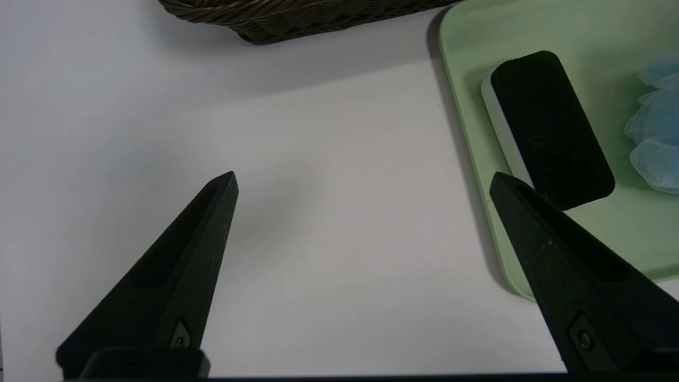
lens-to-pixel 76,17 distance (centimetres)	33.6
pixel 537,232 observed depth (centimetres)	9.4
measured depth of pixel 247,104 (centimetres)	31.3
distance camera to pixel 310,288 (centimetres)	28.6
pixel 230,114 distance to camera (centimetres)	31.3
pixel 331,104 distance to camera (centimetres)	30.9
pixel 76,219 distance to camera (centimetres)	30.5
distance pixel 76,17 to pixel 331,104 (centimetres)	27.2
